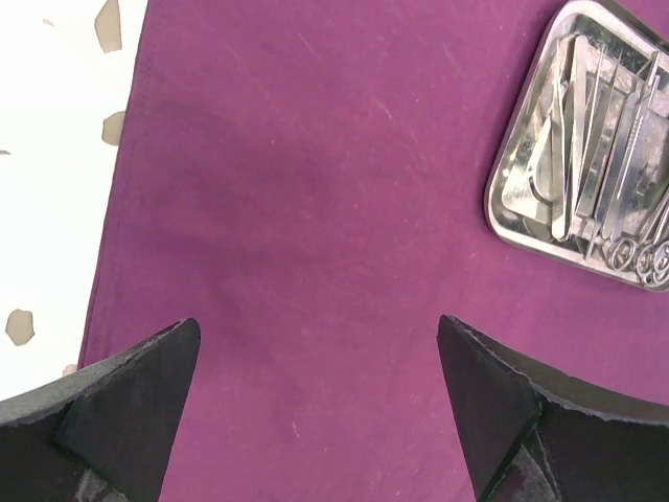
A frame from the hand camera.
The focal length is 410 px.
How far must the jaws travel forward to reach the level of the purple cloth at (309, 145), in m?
0.11 m
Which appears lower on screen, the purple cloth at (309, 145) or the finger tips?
the finger tips
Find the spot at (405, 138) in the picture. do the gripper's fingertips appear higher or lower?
lower
